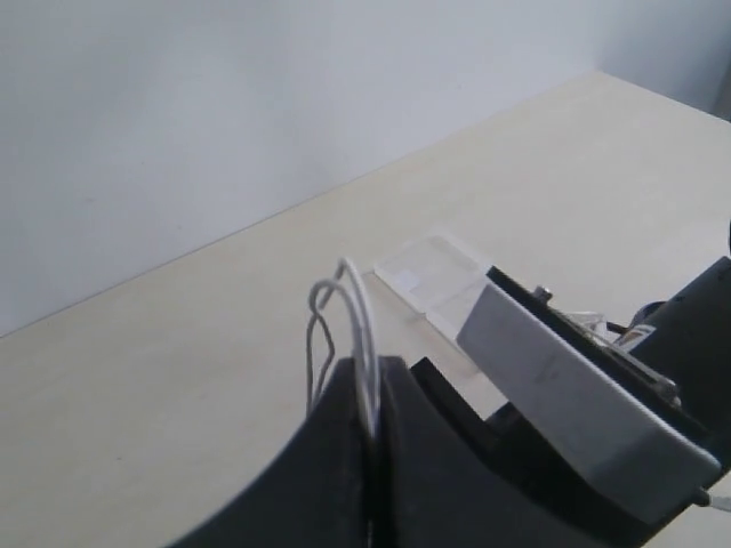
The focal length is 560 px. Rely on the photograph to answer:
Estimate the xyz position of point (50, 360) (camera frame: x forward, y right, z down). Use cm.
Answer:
(61.1, -33.7, 12.0)

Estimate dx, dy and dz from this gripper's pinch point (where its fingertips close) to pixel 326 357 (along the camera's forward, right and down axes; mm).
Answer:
(471, -41, 83)

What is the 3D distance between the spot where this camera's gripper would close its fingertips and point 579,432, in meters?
0.088

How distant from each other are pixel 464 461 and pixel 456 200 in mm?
711

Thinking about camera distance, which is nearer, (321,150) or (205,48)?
(205,48)

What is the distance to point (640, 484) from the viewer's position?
0.540 feet

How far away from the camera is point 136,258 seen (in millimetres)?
681

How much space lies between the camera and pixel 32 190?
56.5 centimetres

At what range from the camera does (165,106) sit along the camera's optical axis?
59.5cm

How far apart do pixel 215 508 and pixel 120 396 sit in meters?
0.165

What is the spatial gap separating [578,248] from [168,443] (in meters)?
0.505

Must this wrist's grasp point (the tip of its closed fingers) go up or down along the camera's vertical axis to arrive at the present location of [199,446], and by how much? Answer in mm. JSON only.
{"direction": "down", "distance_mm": 152}

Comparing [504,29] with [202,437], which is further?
[504,29]

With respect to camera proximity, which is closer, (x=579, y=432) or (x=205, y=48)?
(x=579, y=432)

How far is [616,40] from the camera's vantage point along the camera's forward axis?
1007mm

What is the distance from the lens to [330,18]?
2.128ft

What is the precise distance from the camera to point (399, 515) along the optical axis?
2.55 inches

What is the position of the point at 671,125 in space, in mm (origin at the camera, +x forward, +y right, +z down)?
(877, 474, -191)

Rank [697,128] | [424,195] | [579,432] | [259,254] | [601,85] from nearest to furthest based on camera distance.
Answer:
1. [579,432]
2. [259,254]
3. [424,195]
4. [697,128]
5. [601,85]

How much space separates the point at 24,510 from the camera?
0.491 metres

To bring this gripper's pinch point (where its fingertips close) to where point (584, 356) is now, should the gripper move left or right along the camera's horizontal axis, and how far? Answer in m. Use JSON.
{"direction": "right", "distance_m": 0.066}

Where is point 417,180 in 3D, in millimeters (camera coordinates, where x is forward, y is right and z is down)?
(811, 78, -98)

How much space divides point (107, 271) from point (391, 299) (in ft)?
1.103

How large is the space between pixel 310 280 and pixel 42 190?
29.5 centimetres

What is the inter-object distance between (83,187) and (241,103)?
19.1 cm

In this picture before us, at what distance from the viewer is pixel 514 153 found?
847 millimetres

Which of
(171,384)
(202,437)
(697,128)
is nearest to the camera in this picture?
(202,437)
